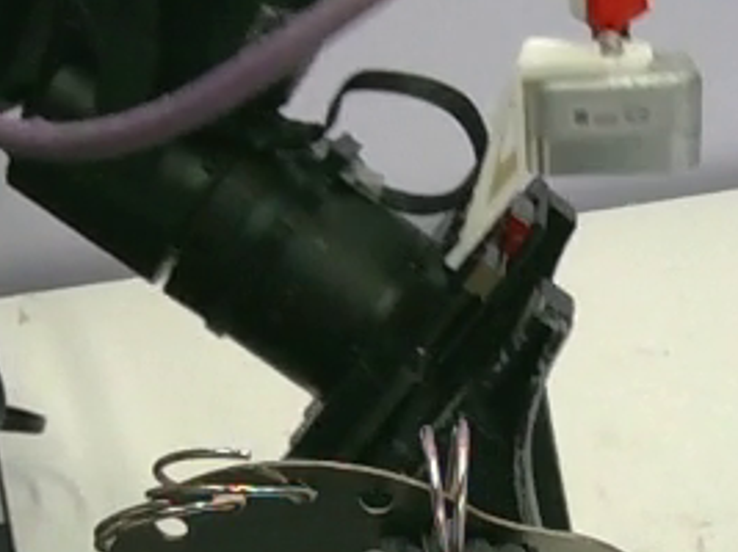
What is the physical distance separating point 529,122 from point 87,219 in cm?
11.9

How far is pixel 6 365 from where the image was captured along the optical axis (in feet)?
2.368

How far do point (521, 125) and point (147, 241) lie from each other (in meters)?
0.102

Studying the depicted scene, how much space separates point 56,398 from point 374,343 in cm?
42.5

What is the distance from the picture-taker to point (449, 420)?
300mm

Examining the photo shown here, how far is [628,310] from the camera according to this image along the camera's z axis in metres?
0.786

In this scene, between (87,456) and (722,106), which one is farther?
(722,106)

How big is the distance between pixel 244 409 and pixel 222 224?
381 millimetres

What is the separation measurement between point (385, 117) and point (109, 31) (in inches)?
22.74

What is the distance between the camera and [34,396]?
27.36 inches

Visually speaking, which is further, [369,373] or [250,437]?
[250,437]

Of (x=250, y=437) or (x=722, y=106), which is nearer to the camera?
(x=250, y=437)

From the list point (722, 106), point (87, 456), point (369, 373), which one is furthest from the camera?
point (722, 106)

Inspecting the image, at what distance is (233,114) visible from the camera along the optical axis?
1.009 ft

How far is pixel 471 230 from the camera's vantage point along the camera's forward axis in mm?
304

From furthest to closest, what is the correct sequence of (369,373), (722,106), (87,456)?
(722,106), (87,456), (369,373)

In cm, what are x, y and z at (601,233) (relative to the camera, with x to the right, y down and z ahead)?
(17.3, -3.1, 88.5)

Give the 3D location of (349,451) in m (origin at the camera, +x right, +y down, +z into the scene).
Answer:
(-0.005, 0.046, 0.310)

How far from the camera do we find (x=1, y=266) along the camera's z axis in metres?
0.814

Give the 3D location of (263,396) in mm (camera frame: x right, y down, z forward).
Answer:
(-59, 70, 694)

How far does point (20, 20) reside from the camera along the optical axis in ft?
1.074

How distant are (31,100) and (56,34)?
2.1 cm

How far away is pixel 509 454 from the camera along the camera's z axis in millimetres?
296
